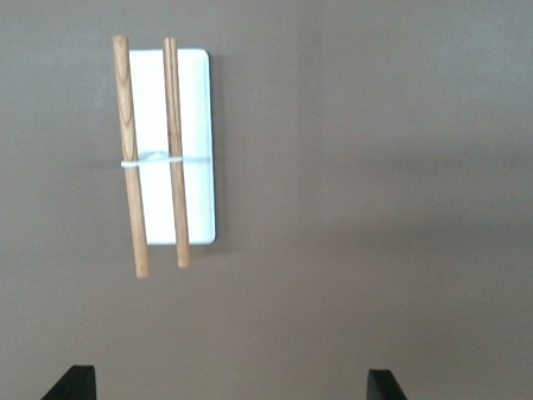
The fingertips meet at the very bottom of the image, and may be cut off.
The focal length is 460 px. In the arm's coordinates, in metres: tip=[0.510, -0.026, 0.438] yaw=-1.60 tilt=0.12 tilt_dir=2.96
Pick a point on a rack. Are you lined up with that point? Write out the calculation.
Rack: at (192, 145)
Where the gripper would land: (259, 201)
Gap right in the picture: about -0.081 m
Gap up in the picture: about 0.073 m
Picture right, in the arm's axes = (cos(yaw), sin(yaw)) = (cos(-1.60), sin(-1.60)) = (-0.029, -1.000)
Picture up, in the arm's axes = (-sin(yaw), cos(yaw)) = (1.000, -0.029)
Move = gap right * picture right + gap up * picture up = -0.081 * (-0.029, -1.000) + 0.073 * (1.000, -0.029) = (0.075, 0.079) m
New position = tip + move = (0.510, -0.026) + (0.075, 0.079) = (0.585, 0.053) m
Distance to move = sqrt(0.075^2 + 0.079^2) = 0.109 m
Lined up (within 0.02 m)? 0.109 >= 0.02, so no
